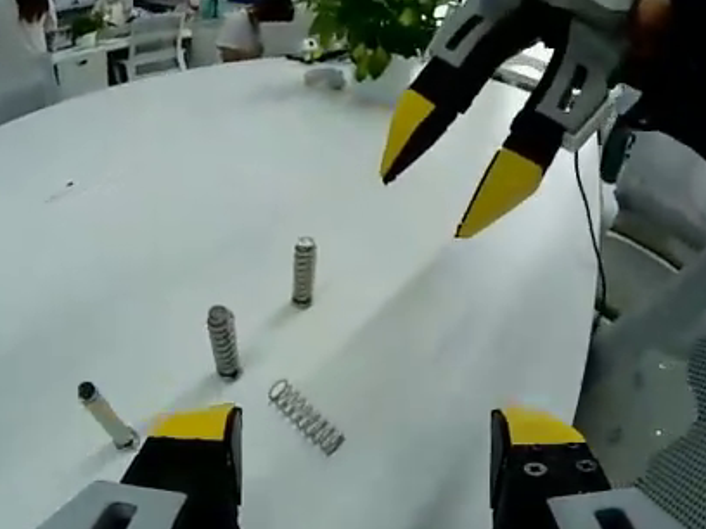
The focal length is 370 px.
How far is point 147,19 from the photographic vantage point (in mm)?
2085

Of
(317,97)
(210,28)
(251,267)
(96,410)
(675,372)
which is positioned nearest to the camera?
(96,410)

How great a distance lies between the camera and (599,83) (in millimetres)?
123

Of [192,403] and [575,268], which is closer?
[192,403]

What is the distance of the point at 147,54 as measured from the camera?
2.258 metres

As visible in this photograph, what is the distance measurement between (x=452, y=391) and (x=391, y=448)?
6.2 centimetres

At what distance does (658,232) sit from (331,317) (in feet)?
4.161

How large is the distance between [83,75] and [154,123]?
225.7cm

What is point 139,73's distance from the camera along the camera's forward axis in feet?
7.473

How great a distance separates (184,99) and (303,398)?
0.749 m

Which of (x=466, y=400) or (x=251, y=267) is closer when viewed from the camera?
(x=466, y=400)

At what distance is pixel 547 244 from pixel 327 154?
0.329 meters

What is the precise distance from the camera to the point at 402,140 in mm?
173

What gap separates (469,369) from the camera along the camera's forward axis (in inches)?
9.83

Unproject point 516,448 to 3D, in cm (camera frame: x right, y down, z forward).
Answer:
(4.0, 4.7, 7.7)

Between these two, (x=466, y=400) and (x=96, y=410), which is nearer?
(x=96, y=410)

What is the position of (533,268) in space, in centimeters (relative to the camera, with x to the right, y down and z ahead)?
(19.2, 0.7, 35.7)

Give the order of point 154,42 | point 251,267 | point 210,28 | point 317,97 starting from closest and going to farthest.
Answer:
point 251,267
point 317,97
point 210,28
point 154,42

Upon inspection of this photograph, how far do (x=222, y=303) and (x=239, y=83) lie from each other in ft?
2.597

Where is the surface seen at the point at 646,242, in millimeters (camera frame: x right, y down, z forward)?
(1048, -61, 1005)

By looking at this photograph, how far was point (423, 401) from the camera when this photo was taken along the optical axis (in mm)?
226

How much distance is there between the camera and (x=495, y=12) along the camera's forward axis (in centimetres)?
14.2

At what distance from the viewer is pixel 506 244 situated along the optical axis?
38.5cm
